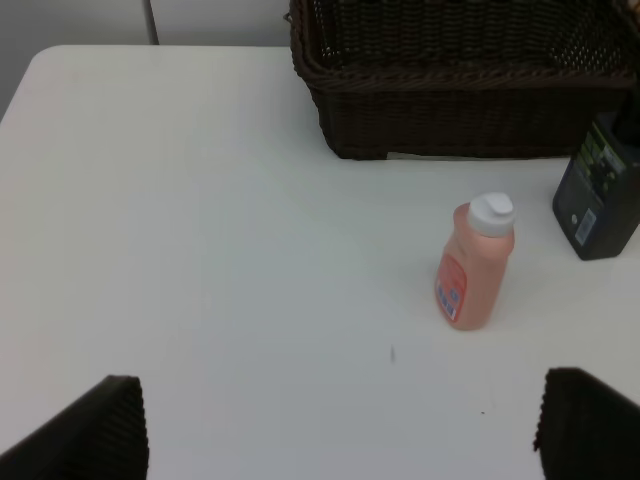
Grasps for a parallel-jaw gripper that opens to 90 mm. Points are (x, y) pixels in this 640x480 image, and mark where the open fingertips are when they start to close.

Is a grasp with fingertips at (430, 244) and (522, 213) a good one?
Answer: Yes

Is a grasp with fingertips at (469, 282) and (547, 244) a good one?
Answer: No

